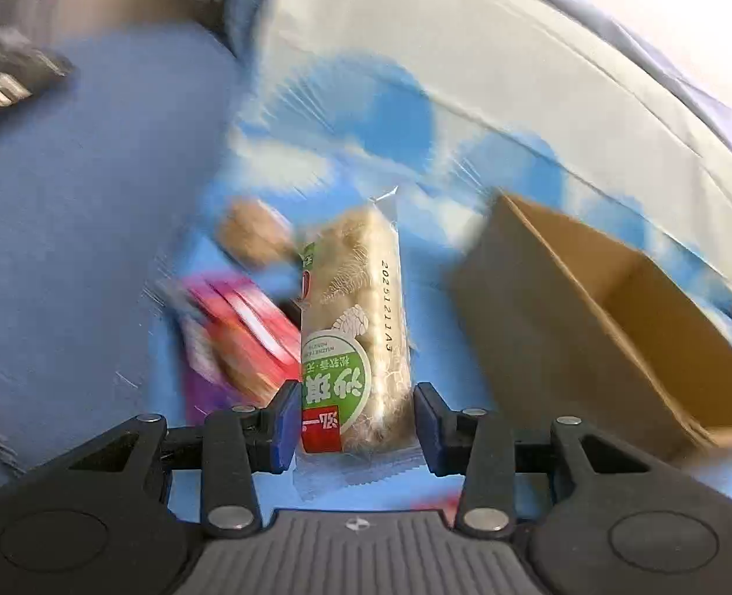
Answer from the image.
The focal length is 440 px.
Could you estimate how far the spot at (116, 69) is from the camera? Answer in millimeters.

Looks like 222 mm.

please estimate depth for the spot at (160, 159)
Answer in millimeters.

About 221 mm from the camera.

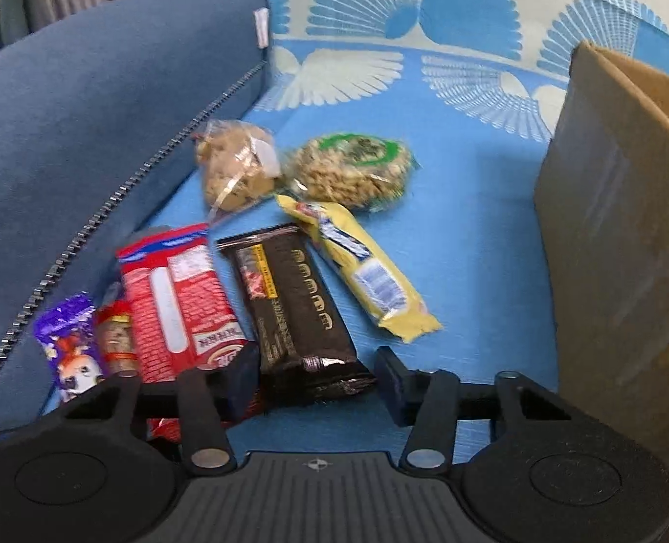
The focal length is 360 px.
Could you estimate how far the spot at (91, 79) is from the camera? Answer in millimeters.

Looks like 179 mm.

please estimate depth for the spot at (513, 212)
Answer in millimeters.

About 252 mm from the camera.

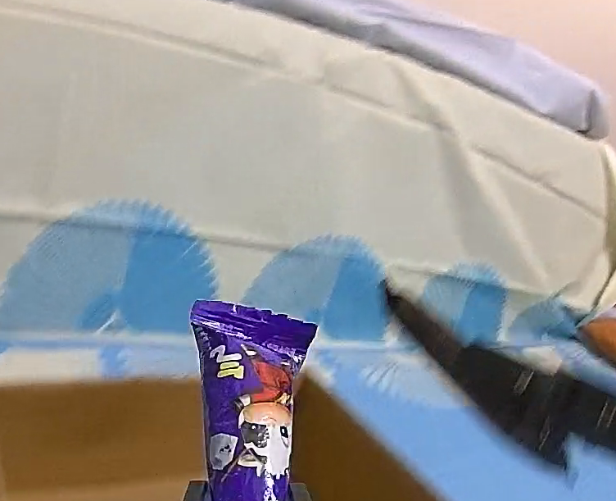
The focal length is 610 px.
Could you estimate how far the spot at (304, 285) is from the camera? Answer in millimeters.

Looks like 838 mm.

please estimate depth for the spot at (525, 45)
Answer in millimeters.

About 1134 mm from the camera.

